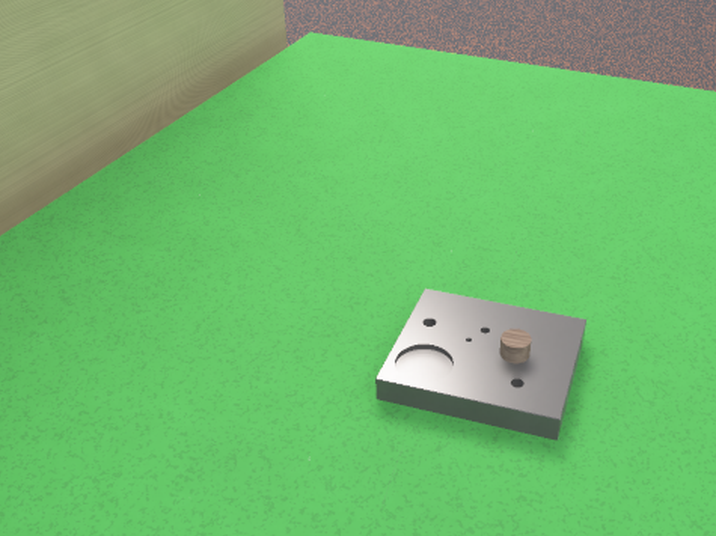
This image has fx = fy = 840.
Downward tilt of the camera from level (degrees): 35°
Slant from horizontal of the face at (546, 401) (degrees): 0°
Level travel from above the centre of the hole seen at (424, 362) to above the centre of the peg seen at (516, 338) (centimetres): 7 centimetres
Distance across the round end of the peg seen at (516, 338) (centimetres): 2 centimetres
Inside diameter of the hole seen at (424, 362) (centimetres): 4 centimetres
